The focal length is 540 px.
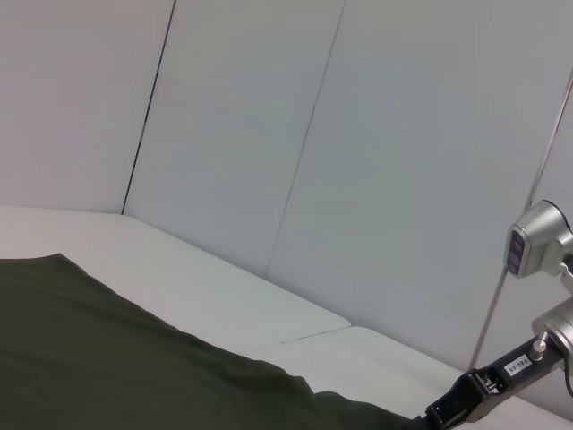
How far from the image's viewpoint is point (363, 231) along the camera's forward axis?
0.853m

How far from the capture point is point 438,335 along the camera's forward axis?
0.781 meters

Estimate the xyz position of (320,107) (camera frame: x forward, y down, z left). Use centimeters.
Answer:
(90.2, -18.3, -6.5)

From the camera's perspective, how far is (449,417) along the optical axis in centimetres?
47.6

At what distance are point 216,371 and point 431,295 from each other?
1.284 feet

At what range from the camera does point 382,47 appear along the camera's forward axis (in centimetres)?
84.6

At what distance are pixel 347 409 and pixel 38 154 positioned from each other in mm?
704

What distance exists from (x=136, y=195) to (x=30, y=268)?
1.552 feet

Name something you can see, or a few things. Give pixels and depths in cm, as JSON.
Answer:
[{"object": "wall panels", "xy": [268, 134], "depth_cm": 95.6}]

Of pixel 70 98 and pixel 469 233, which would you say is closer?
pixel 469 233

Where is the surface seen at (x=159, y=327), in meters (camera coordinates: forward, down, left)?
(0.579, 0.116, 0.128)

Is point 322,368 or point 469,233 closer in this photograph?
point 322,368

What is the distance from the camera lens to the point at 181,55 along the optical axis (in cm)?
106.3

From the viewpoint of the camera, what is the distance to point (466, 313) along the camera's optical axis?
2.501ft

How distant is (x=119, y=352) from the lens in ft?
1.651

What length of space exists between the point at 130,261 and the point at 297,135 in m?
0.344

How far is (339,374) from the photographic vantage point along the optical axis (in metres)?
0.606

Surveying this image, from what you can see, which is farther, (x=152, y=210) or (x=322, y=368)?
(x=152, y=210)
